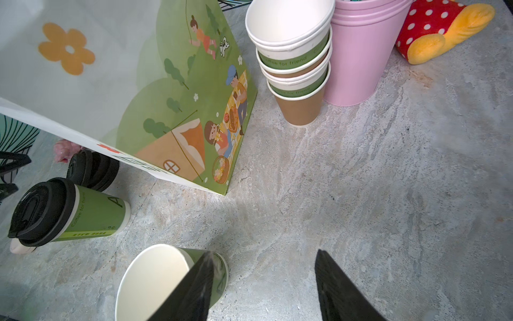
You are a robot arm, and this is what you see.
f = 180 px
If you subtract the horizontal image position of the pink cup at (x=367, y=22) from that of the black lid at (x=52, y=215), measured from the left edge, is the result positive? no
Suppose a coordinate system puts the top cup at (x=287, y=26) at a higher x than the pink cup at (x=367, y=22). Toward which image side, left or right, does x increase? left
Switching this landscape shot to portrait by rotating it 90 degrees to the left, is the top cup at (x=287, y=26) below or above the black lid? above
